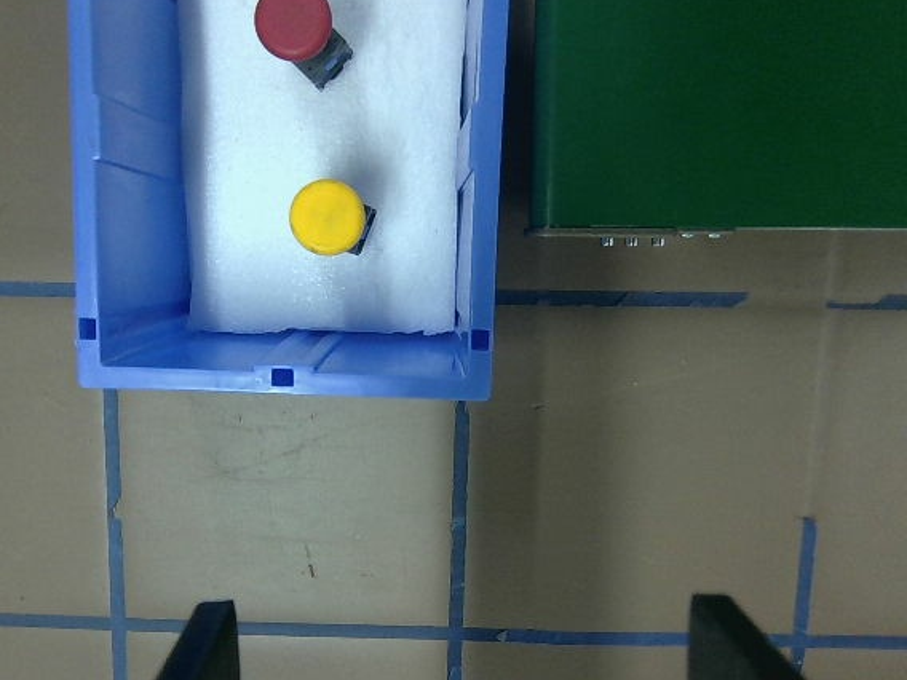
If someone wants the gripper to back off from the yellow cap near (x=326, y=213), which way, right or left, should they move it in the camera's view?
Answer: right
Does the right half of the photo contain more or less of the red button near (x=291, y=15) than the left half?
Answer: less
